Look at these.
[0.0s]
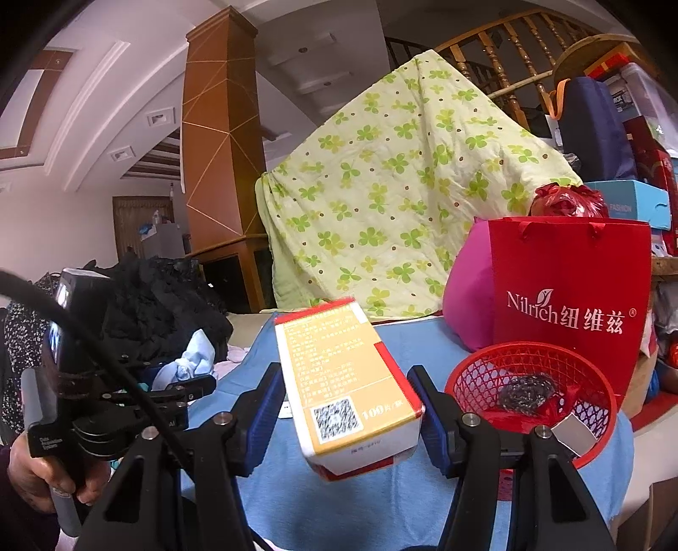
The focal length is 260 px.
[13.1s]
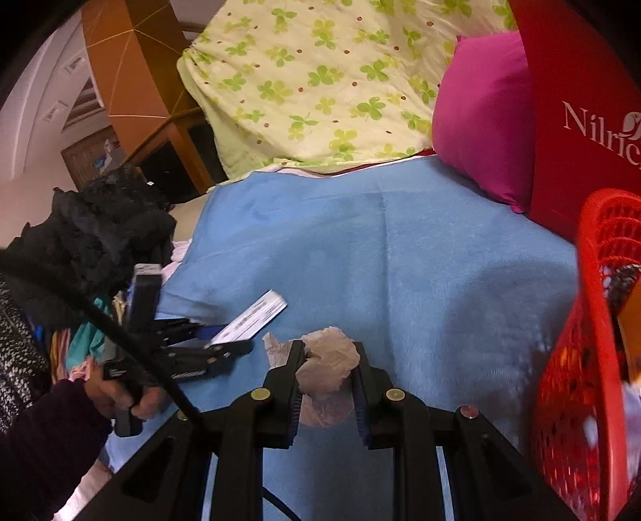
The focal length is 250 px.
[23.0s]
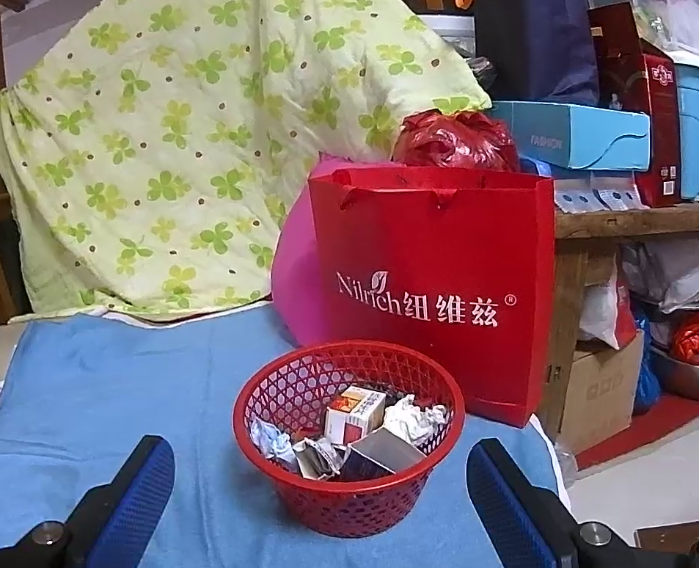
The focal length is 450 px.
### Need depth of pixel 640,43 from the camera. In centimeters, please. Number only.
64

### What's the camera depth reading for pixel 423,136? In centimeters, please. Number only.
70

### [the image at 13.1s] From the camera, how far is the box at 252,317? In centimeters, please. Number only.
29

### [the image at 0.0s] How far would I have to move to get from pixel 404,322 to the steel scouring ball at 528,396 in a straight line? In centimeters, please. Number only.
66

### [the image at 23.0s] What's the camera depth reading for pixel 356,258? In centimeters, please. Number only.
62

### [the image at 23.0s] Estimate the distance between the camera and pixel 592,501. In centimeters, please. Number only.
87

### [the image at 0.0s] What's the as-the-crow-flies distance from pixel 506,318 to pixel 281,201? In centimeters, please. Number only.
119

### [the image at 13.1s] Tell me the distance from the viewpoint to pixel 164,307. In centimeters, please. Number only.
43

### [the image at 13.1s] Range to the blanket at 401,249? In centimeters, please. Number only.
31

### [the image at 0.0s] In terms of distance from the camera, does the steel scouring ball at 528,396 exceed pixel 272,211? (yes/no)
no

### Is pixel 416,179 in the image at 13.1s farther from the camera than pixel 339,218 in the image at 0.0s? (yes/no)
no

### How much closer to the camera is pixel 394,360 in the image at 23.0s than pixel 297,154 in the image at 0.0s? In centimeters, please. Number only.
70

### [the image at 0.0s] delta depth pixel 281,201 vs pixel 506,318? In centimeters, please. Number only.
82

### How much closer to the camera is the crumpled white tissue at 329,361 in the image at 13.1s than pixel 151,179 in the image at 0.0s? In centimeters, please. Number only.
338

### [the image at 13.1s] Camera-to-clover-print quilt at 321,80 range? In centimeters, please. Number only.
68

